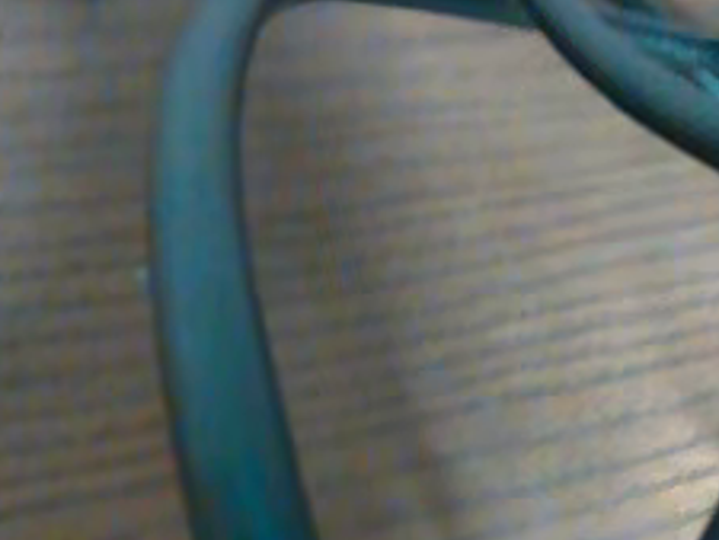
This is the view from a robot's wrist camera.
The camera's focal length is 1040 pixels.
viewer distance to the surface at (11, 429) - 4.9 inches.
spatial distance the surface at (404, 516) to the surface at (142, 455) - 1.3 inches.
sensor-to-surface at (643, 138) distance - 5.9 inches.
